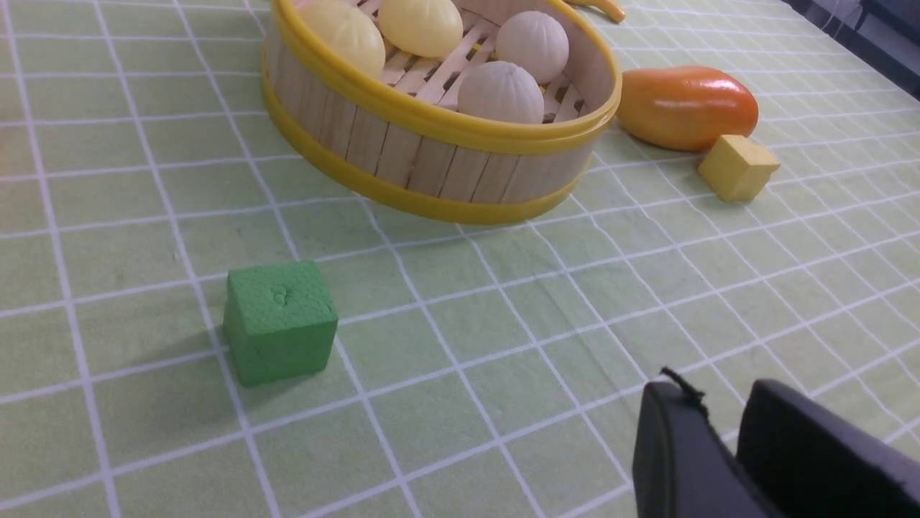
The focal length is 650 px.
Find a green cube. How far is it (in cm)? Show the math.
Pixel: (279, 310)
Opposite edges: (269, 265), (291, 377)
Size in pixels = sqrt((291 - 269)**2 + (377 - 265)**2) = 114 px
Real size ~ 4.7 cm
Distance = focal length * real size / size in pixels = 650 * 4.7 / 114 = 26.8 cm
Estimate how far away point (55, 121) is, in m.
0.325
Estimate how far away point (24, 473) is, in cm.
21.3
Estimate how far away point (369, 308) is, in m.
0.306
